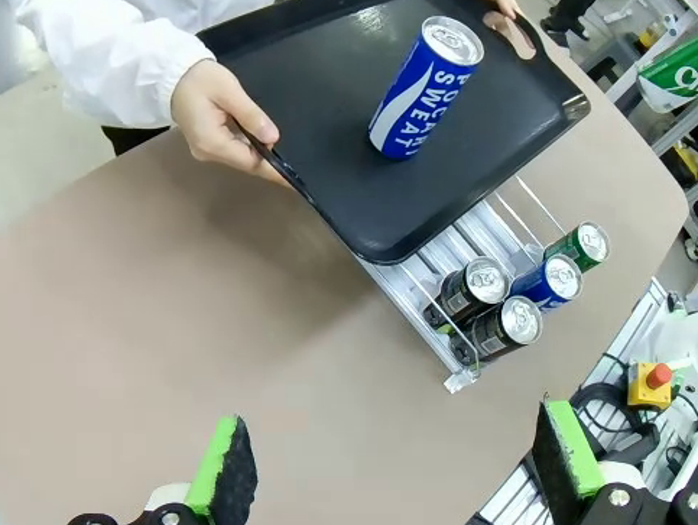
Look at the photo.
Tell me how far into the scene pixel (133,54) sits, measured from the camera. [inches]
16.1 inches
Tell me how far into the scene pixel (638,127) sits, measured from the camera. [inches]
96.9 inches
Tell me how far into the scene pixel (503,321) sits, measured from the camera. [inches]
20.1 inches
